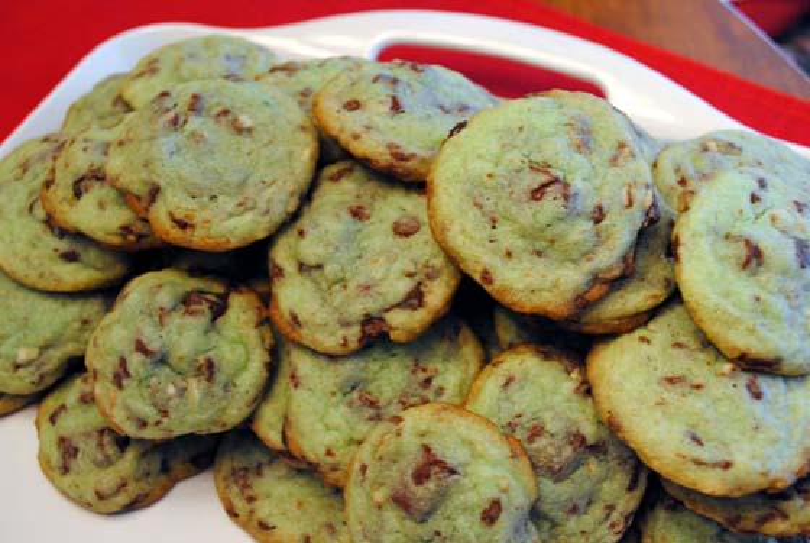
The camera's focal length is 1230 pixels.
Query: Who's closer to the camera, the round cookie @ (541, 201) or the point at (28, 278)?
Result: the round cookie @ (541, 201)
Query: What's the distance from my viewpoint to the point at (385, 212)? No need to be exact.
Result: 40 centimetres
Query: From this vantage point, how far off is the point at (755, 380)? No need to be exact.
Result: 36 centimetres
